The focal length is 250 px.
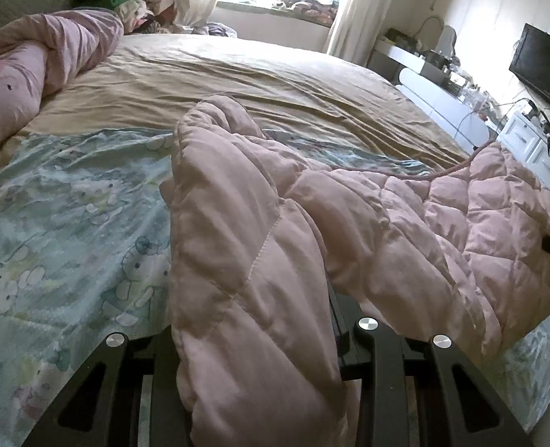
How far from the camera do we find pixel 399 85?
189.9cm

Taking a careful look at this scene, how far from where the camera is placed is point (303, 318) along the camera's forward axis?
7.2cm

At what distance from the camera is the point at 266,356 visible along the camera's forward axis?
0.204 feet

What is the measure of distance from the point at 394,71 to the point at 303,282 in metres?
3.02

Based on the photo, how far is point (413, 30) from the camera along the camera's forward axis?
6.300 ft

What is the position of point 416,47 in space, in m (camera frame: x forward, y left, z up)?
(1.937, -1.565, 1.935)

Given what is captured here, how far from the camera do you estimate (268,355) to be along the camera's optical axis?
6.3 cm

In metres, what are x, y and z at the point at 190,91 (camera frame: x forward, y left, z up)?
(0.553, 0.219, 0.335)

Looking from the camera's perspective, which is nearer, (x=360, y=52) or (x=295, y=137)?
(x=295, y=137)

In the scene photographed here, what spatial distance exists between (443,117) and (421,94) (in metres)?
0.36

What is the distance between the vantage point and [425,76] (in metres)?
1.61

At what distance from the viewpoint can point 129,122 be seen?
0.41 m

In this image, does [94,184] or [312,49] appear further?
[312,49]

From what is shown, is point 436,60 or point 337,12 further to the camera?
point 337,12

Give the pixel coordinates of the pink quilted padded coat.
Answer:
(420, 221)

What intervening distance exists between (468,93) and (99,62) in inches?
96.90

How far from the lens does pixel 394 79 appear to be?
2.21m

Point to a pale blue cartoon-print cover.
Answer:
(53, 241)

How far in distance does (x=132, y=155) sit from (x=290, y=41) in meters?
2.57

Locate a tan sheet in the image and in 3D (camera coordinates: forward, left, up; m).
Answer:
(278, 77), at (0.734, -0.010, 0.483)
